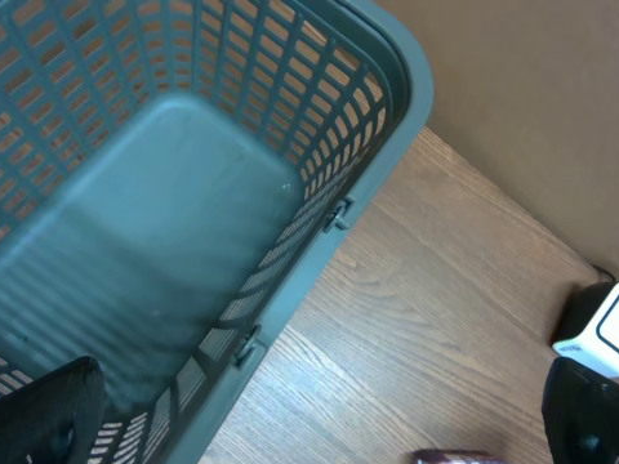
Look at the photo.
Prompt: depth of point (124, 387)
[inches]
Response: 17.7 in

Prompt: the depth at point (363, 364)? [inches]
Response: 21.2 in

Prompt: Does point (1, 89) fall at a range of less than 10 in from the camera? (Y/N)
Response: N

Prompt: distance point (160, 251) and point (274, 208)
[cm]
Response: 14.7 cm

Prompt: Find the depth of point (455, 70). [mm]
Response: 574 mm

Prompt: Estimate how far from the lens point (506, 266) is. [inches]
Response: 24.7 in

